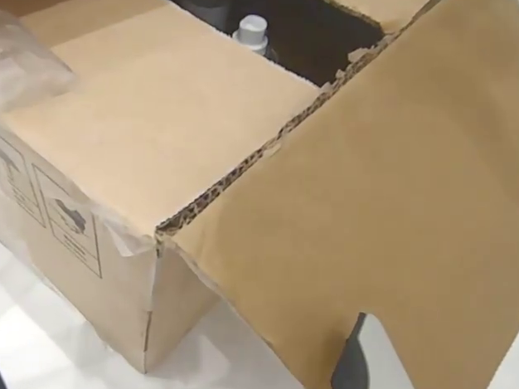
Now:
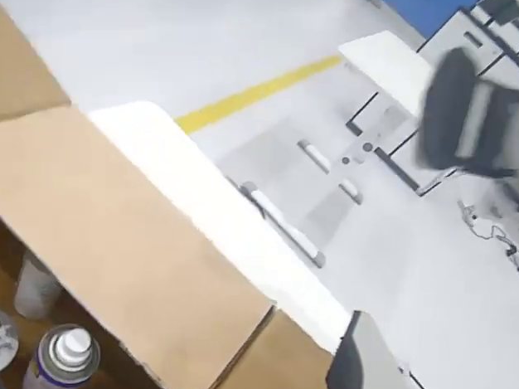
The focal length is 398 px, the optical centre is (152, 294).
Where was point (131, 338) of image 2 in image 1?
out of view
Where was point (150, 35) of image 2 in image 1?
out of view
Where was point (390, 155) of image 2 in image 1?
out of view
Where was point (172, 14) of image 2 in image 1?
out of view
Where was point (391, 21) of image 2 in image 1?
out of view
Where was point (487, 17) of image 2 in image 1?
out of view
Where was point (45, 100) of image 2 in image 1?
out of view
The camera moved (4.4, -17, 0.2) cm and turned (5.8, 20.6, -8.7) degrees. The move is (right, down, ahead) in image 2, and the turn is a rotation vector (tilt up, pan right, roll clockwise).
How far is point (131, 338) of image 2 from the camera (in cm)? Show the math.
Same point in image 1: out of view, so can't triangulate
Depth by eye ≈ 24.7 cm
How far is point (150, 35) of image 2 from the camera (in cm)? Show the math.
Same point in image 1: out of view, so can't triangulate
Depth by eye ≈ 208.5 cm
